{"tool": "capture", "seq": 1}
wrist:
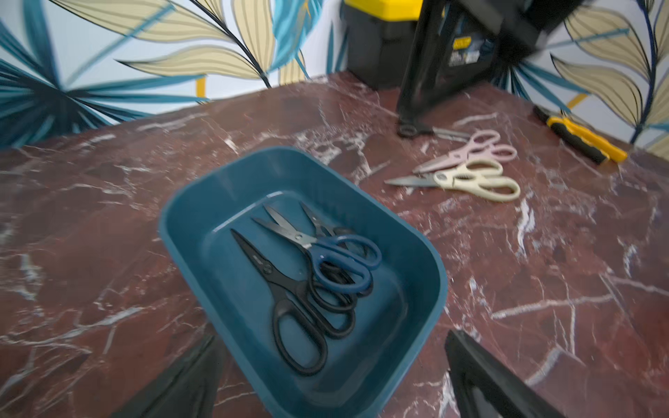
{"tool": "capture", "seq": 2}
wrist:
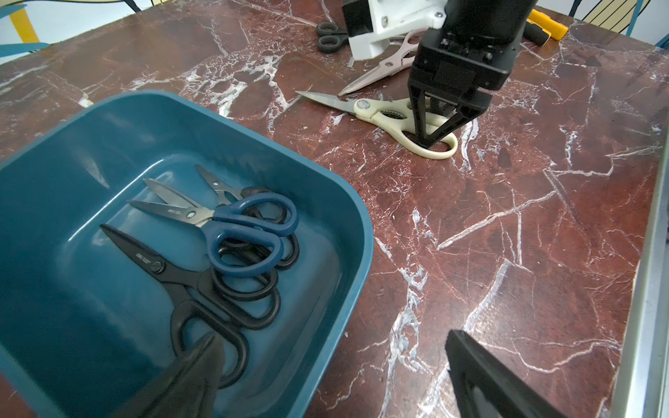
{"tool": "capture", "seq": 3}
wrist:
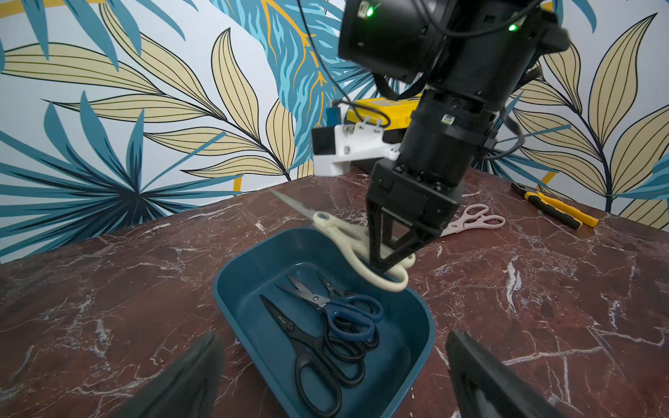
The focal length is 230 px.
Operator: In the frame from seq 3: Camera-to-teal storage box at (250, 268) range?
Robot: 33.7 cm
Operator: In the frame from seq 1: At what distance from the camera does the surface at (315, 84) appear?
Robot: 56.0 cm
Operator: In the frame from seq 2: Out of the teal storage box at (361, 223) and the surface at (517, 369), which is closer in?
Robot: the teal storage box at (361, 223)
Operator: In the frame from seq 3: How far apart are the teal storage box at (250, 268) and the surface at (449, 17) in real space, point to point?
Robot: 33.2 cm
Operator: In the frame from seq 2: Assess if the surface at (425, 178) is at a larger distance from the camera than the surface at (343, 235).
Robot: yes
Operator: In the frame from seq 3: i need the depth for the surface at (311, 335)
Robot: 28.6 cm
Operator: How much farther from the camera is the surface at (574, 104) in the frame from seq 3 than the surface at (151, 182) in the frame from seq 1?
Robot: 21.8 cm
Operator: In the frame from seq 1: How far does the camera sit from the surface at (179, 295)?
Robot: 23.4 cm
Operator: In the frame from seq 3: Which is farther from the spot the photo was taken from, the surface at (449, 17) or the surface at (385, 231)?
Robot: the surface at (385, 231)
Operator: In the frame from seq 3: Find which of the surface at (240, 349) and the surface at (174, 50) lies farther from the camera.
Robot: the surface at (174, 50)
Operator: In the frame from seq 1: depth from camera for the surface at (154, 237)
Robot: 27.6 cm
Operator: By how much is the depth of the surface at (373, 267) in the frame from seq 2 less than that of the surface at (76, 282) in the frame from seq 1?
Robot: 4.1 cm
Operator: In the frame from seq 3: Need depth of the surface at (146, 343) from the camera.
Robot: 29.2 cm
